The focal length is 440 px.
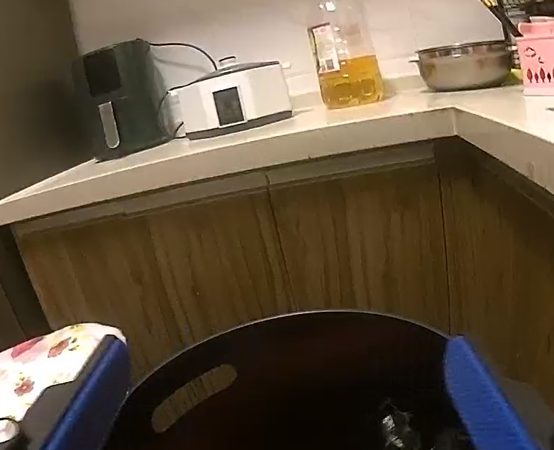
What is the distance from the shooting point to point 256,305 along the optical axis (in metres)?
0.866

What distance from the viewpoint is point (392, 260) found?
0.797 m

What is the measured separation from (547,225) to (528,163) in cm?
8.8

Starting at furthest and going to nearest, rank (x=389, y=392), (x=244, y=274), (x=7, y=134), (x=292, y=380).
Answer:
(x=7, y=134), (x=244, y=274), (x=292, y=380), (x=389, y=392)

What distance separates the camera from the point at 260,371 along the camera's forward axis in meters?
0.333

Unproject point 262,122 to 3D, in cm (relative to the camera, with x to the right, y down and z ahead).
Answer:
(-3.5, -23.9, 100.2)

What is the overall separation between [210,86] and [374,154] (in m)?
0.443

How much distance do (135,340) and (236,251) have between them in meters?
0.345

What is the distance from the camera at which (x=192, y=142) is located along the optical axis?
0.981m

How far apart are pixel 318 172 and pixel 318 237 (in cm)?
12.2

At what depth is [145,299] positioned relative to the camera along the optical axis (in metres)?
0.899

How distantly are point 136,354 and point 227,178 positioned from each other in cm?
48.5

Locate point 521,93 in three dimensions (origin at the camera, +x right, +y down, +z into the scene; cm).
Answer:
(48.2, -26.1, 74.6)

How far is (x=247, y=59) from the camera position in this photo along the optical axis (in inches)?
49.06

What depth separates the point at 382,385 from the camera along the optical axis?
12.11 inches

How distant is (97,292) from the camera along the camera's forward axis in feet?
3.001

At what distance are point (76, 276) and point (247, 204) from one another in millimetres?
437

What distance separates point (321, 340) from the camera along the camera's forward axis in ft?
1.067

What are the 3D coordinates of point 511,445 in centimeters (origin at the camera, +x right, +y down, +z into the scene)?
(4.8, 4.5, 7.3)

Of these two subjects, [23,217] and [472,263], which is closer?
[472,263]

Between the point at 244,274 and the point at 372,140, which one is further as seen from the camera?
the point at 244,274

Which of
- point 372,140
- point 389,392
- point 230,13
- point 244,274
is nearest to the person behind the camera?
point 389,392

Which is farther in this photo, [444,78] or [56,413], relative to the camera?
[444,78]
